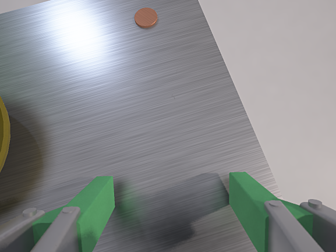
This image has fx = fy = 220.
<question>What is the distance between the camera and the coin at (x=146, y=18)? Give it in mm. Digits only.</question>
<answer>180</answer>
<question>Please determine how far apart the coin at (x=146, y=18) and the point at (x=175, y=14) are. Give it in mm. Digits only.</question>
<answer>24</answer>
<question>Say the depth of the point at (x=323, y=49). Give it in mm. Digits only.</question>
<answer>167</answer>
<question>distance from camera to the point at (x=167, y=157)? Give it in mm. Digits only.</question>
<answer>148</answer>
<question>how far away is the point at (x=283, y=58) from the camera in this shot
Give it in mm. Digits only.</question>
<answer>167</answer>
